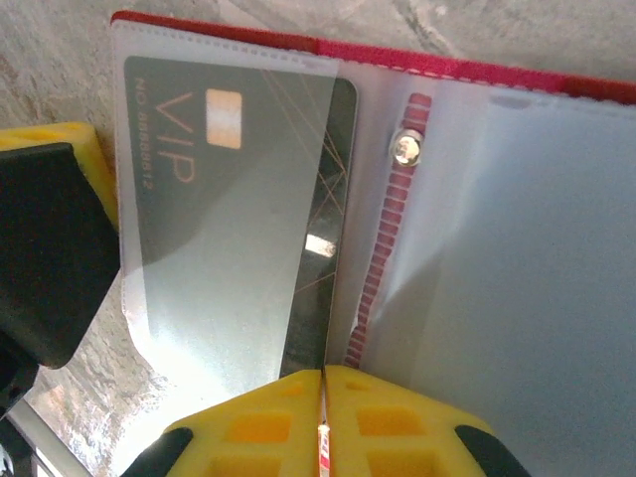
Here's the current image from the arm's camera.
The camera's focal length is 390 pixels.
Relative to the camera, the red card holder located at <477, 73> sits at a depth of 64 mm.
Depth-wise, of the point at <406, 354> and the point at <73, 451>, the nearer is the point at <406, 354>.
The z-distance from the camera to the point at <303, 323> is 94 mm.
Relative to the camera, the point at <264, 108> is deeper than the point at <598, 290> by 22 mm.
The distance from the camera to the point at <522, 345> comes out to 71 mm.
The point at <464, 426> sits 63 mm from the camera.
